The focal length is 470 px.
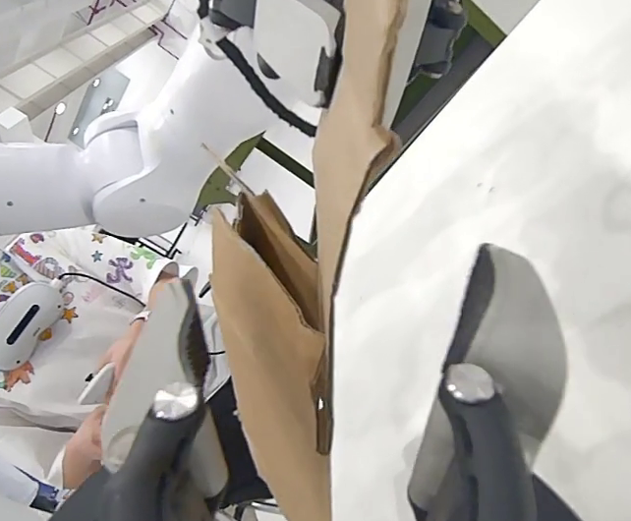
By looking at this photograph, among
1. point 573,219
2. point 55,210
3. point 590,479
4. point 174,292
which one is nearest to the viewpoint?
point 174,292

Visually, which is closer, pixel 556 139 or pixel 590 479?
pixel 590 479

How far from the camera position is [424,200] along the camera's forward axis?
493 millimetres

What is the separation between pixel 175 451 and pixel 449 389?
0.048 meters

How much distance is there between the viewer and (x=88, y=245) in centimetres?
89.9

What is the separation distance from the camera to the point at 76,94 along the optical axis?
19.067 feet

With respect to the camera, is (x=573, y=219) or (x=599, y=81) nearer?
(x=573, y=219)

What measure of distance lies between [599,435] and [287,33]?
0.218m

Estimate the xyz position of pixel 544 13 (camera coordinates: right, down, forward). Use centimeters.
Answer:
(22.8, -24.8, 44.9)

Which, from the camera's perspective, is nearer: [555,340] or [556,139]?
[555,340]

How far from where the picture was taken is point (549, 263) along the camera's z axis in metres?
0.291

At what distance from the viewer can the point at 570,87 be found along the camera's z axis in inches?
14.11

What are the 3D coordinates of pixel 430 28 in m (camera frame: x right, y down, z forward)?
(0.038, -0.077, 0.151)

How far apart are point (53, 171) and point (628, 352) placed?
49.7 cm

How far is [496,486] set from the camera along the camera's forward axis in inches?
2.57

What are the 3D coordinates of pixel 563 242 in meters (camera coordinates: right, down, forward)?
(0.159, -0.013, 0.290)

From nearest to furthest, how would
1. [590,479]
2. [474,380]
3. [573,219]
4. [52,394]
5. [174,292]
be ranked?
[474,380] < [174,292] < [590,479] < [573,219] < [52,394]

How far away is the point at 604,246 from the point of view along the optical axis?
0.850 feet

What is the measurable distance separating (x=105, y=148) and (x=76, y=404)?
53.4 cm

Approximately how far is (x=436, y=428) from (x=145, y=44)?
7.003 meters

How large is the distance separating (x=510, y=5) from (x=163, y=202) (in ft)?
3.858

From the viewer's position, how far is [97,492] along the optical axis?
78mm

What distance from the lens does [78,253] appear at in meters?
0.887
